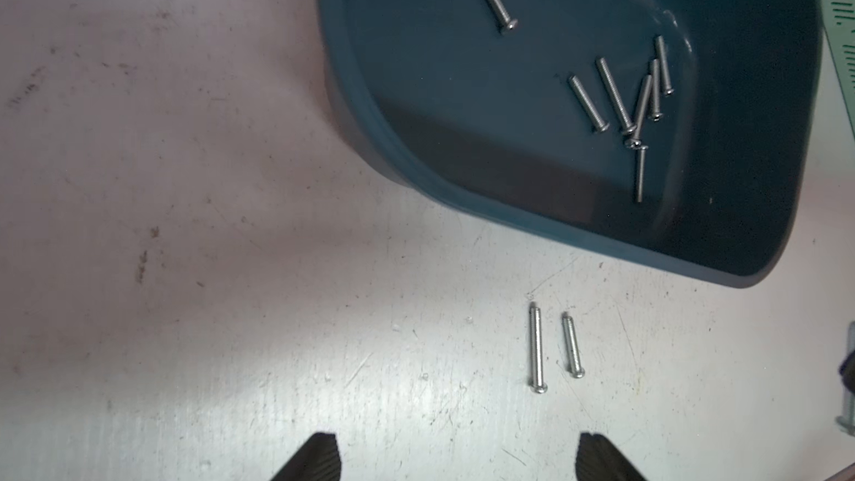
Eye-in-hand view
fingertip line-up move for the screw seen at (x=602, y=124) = 3.2 inches right; 2.1 inches up
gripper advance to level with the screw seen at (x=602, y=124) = 5.7 inches
